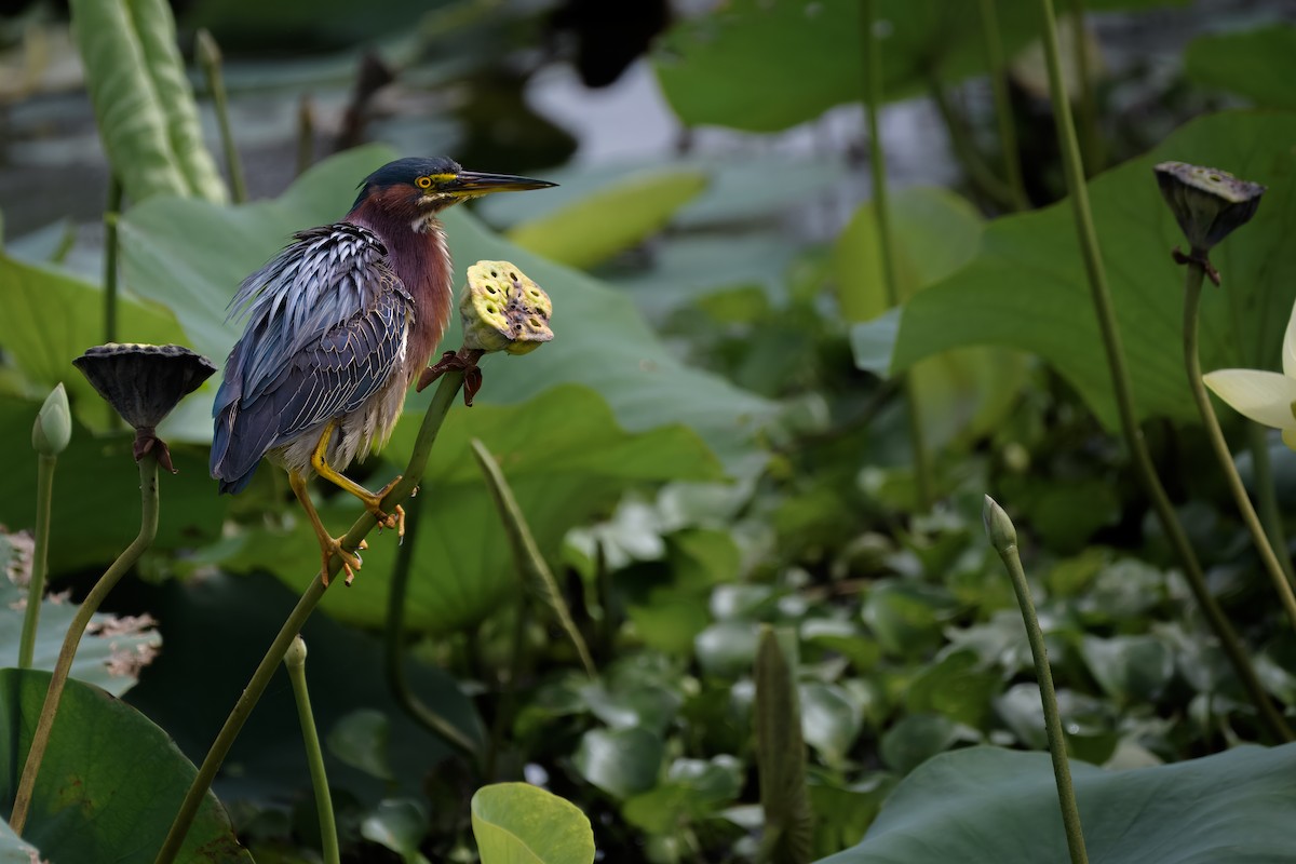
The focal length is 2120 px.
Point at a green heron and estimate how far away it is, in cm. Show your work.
Pixel: (343, 336)
Edges: (234, 491), (441, 157)
Span in pixels = sqrt((441 - 234)^2 + (491 - 157)^2) = 393 px
True span: about 22.8 cm
Distance = focal length * true span / span in pixels = 2120 * 22.8 / 393 = 123.0 cm
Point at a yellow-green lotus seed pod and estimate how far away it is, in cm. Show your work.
Pixel: (504, 310)
Edges: (468, 268), (539, 345)
Span in pixels = sqrt((539 - 468)^2 + (345 - 268)^2) = 105 px
True span: about 5.5 cm
Distance = focal length * true span / span in pixels = 2120 * 5.5 / 105 = 111.0 cm
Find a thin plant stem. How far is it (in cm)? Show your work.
Pixel: (77, 636)
Edges: (9, 825), (157, 460)
Span in pixels = sqrt((157 - 9)^2 + (825 - 460)^2) = 394 px
True span: about 23.9 cm
Distance = focal length * true span / span in pixels = 2120 * 23.9 / 394 = 128.6 cm
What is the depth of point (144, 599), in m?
1.918
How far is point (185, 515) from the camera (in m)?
1.884
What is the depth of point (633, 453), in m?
1.910
